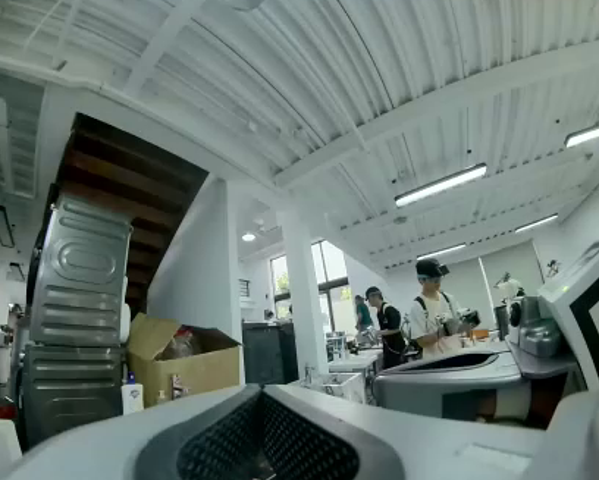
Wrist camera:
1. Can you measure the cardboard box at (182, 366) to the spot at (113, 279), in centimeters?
63.2 cm
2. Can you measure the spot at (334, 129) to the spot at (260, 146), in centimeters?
70.8 cm
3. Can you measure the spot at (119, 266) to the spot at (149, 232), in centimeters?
119.5 cm
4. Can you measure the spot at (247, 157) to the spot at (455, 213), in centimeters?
399.1 cm
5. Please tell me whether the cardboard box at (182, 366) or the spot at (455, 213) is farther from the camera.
the spot at (455, 213)
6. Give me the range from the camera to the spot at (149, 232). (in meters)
2.033 m
